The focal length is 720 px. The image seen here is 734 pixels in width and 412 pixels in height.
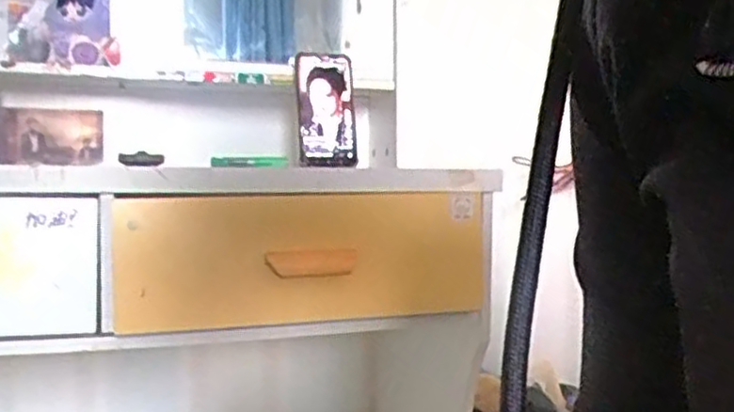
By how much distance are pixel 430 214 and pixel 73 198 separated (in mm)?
341

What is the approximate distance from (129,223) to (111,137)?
402mm

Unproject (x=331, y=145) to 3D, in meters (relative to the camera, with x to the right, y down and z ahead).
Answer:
(-0.046, -0.079, 0.936)

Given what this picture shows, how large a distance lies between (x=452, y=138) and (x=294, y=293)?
0.455m

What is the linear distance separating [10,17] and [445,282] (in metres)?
0.666

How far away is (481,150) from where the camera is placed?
3.587 feet

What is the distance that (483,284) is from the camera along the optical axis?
758mm

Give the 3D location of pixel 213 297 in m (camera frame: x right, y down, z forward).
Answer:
(-0.146, 0.087, 0.683)

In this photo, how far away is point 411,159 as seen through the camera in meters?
1.005

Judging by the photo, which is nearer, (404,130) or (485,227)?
(485,227)

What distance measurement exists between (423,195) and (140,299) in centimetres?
29.2

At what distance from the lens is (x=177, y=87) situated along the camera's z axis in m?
0.956

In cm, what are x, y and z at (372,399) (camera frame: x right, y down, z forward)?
(0.8, 30.3, 112.9)

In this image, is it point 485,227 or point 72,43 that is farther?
point 72,43

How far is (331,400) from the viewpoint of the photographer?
1.121 metres

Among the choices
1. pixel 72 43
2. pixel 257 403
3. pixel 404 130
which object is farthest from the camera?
pixel 257 403

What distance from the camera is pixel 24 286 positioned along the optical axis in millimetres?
650

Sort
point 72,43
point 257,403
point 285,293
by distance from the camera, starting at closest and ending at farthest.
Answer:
point 285,293
point 72,43
point 257,403

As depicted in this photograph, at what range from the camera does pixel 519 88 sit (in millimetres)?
1140

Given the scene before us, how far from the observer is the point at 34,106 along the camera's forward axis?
3.150ft

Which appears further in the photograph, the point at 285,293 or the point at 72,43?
the point at 72,43

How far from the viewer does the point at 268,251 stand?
695 mm

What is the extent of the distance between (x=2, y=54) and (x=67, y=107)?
0.113 m
